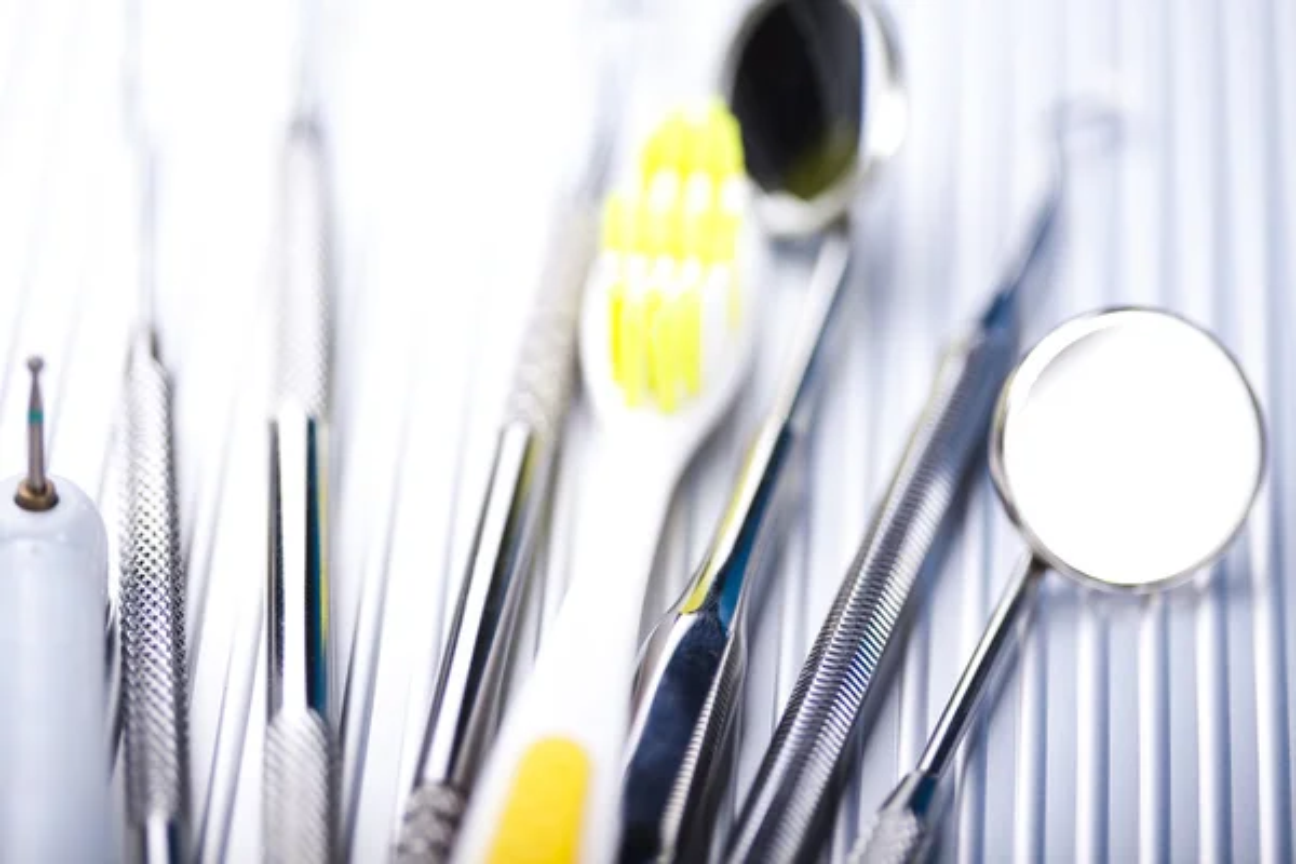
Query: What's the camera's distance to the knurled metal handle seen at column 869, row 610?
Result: Roughly 6.8 inches from the viewpoint.
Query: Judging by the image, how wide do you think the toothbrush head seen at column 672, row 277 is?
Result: Around 0.5 inches across.
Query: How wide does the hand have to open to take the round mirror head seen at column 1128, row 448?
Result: Best guess: 0.9 inches.
